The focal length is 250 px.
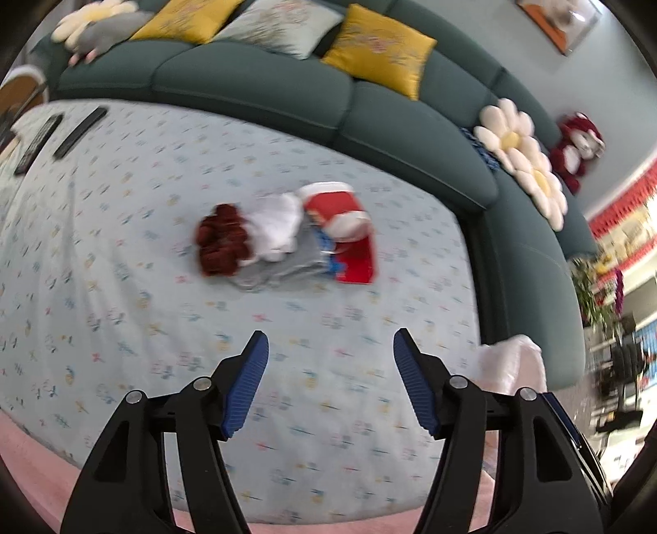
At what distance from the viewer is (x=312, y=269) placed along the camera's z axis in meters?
0.28

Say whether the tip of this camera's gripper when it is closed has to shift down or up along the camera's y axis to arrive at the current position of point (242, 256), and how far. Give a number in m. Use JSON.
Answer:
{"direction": "up", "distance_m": 0.046}

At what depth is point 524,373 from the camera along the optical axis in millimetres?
409

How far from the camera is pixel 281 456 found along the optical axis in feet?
0.64

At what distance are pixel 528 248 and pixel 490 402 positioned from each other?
0.94 meters

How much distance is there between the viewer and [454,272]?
1.348 ft

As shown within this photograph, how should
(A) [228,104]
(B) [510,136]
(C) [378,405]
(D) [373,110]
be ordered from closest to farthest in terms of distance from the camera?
(C) [378,405]
(A) [228,104]
(D) [373,110]
(B) [510,136]

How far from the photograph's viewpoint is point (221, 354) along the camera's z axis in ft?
0.73

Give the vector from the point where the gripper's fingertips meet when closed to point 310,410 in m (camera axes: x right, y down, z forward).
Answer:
(-0.019, 0.112, 0.100)

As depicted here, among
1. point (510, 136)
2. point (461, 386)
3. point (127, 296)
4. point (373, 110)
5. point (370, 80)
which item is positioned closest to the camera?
point (461, 386)

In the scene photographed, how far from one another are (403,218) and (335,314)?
0.23 meters

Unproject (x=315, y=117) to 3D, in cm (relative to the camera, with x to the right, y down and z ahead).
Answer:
(-4.4, -46.6, 69.3)

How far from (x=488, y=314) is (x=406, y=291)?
0.64 metres

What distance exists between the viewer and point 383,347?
0.29 metres

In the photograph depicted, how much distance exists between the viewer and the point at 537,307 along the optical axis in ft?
1.95

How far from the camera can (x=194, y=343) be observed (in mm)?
218

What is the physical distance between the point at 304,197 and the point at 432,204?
0.30 m

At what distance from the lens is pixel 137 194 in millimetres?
256

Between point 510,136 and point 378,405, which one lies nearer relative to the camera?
point 378,405

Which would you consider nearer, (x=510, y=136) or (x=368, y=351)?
(x=368, y=351)

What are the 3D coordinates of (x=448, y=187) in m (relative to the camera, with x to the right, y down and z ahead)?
(0.445, -0.300, 0.844)

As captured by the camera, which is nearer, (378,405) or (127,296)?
(127,296)

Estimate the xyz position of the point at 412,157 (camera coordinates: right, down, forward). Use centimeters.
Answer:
(28.0, -37.3, 77.1)

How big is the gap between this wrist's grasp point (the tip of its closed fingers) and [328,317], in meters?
0.16

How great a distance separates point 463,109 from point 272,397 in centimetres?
146.0

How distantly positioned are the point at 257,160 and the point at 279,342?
27.4 centimetres

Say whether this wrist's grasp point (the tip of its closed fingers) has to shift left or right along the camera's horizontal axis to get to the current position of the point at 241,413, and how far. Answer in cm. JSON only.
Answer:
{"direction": "left", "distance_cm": 3.0}
